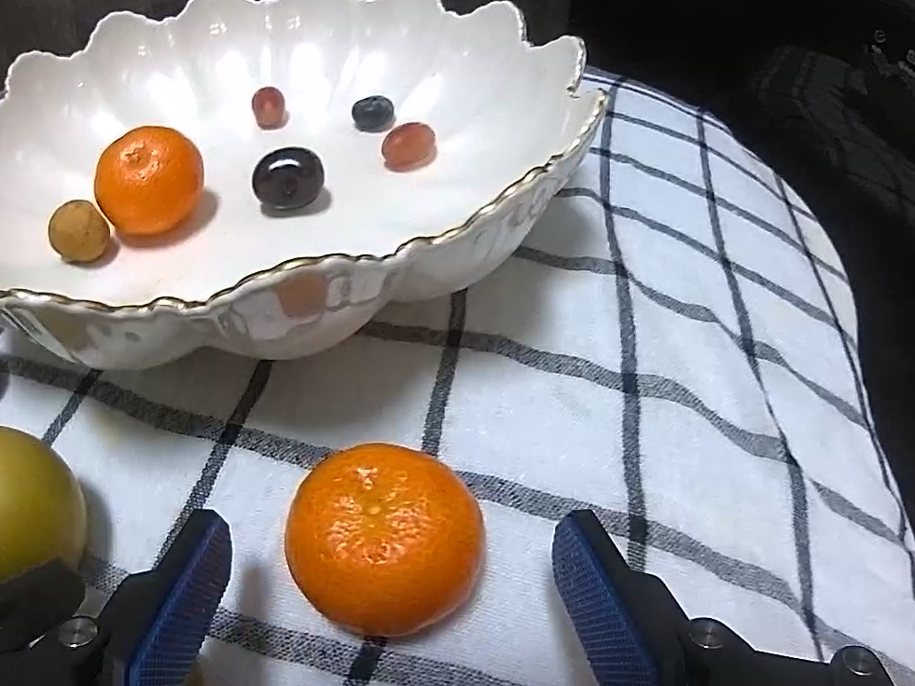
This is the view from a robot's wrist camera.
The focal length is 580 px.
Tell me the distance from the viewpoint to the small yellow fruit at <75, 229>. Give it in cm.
19.4
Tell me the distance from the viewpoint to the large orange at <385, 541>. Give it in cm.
11.2
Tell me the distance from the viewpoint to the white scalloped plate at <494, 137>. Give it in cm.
23.6
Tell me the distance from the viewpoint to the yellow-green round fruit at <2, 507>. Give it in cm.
10.7
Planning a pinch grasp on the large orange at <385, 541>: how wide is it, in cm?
4.3
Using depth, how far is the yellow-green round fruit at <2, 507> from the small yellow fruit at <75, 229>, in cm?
12.6
